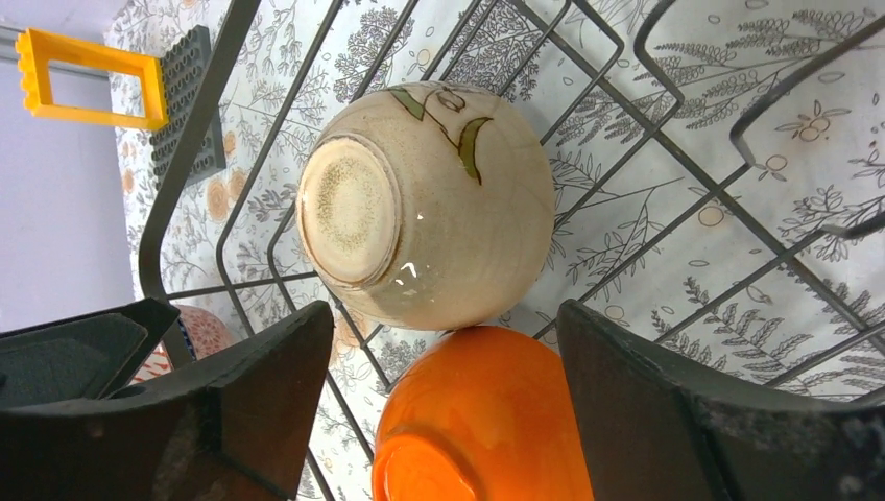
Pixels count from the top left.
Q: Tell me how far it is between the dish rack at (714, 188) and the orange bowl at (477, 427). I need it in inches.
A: Around 5.1 inches
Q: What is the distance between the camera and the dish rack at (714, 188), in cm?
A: Around 17.3 centimetres
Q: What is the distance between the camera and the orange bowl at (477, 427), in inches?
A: Around 6.5 inches
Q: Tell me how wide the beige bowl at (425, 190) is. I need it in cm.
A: Around 10.6 centimetres
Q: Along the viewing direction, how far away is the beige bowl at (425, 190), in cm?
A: Around 15.1 centimetres
